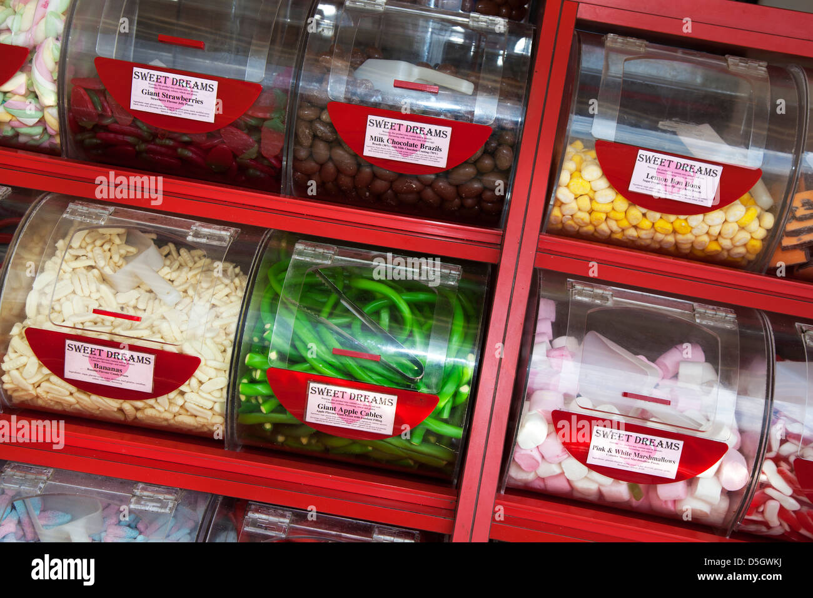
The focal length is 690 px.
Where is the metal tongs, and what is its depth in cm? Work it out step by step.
Pixel: (369, 326)
Endpoints: (284, 297), (423, 376)
Apparent size = sqrt((423 - 284)^2 + (376 - 297)^2) = 160 px
Real size ≈ 16.0 cm
Depth = focal length * real size / apparent size = 690 * 16.0 / 160 = 69.0 cm
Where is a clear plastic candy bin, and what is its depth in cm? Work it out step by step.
Pixel: (642, 403)
Endpoints: (528, 367), (764, 440)
Apparent size = sqrt((764 - 528)^2 + (440 - 367)^2) = 247 px
Real size ≈ 24.2 cm
Depth = focal length * real size / apparent size = 690 * 24.2 / 247 = 67.6 cm
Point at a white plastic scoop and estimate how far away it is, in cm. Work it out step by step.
Pixel: (409, 74)
Endpoints: (357, 68), (473, 84)
Apparent size = sqrt((473 - 357)^2 + (84 - 68)^2) = 117 px
Real size ≈ 11.2 cm
Depth = focal length * real size / apparent size = 690 * 11.2 / 117 = 66.1 cm
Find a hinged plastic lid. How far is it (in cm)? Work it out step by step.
Pixel: (135, 273)
Endpoints: (40, 272), (219, 275)
Apparent size = sqrt((219 - 40)^2 + (275 - 272)^2) = 179 px
Real size ≈ 18.4 cm
Depth = focal length * real size / apparent size = 690 * 18.4 / 179 = 70.9 cm
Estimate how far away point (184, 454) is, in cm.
70.1
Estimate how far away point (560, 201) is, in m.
0.653
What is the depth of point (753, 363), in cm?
68.6
